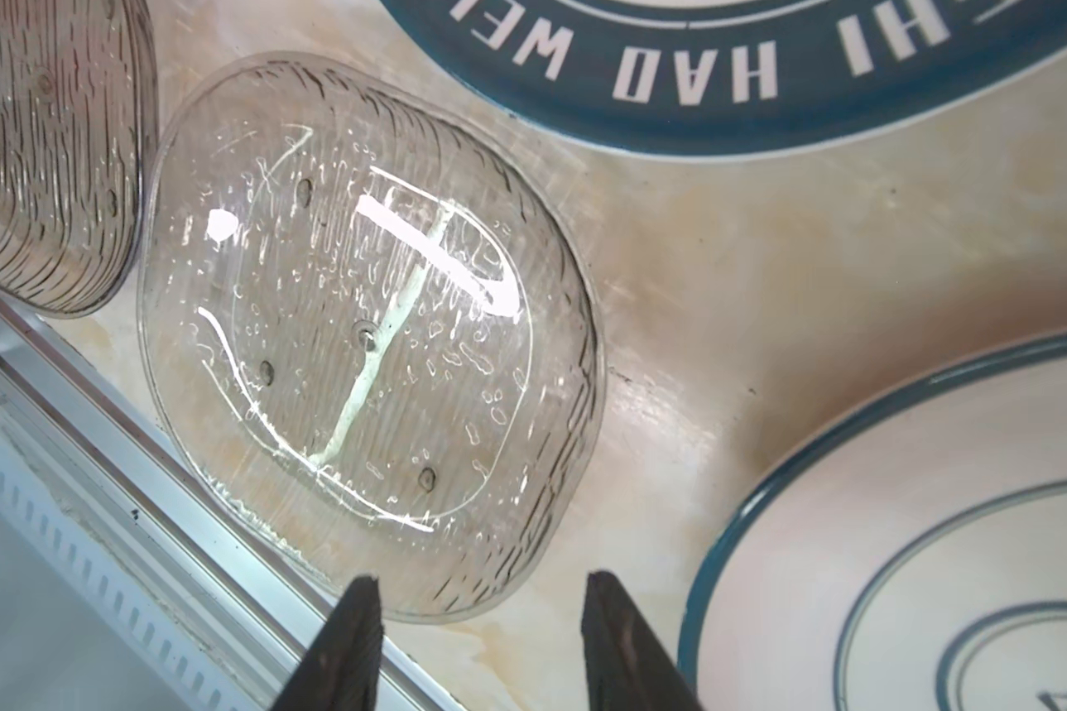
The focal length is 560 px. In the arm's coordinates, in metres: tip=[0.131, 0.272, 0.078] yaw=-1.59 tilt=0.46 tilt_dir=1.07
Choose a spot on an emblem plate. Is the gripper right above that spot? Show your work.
Emblem plate: at (1054, 588)
Going straight down, the gripper lands at: (570, 423)
Gap right in the picture ≈ 0.102 m
Gap up in the picture ≈ -0.013 m
Picture right, in the arm's axes = (cos(yaw), sin(yaw)) = (cos(-1.59), sin(-1.59)) = (-0.019, -1.000)
Picture up, in the arm's axes = (-sin(yaw), cos(yaw)) = (1.000, -0.019)
Move = gap right × picture right + gap up × picture up = 0.102 × (-0.019, -1.000) + (-0.013) × (1.000, -0.019) = (-0.015, -0.102) m
New position = tip + move = (0.131, 0.272) + (-0.015, -0.102) = (0.116, 0.170) m
Distance to move = √((-0.015)² + (-0.102)²) = 0.103 m
Lined up (within 0.02 m)? 0.103 ≥ 0.02, so no
